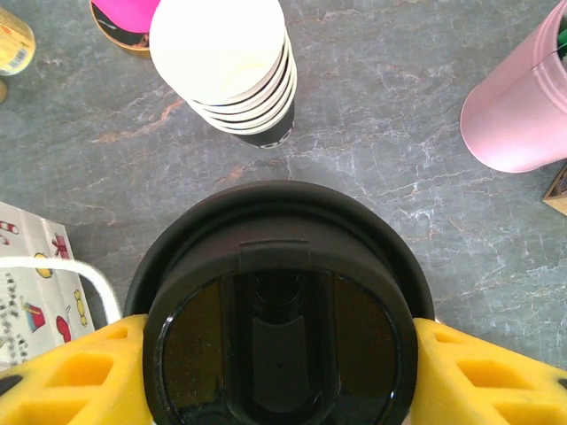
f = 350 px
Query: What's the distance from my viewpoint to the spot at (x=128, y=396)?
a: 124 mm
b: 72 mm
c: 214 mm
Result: b
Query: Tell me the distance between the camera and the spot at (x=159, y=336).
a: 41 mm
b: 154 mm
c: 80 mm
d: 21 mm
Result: c
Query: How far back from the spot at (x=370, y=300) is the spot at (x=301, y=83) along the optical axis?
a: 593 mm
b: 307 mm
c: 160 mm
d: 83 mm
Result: b
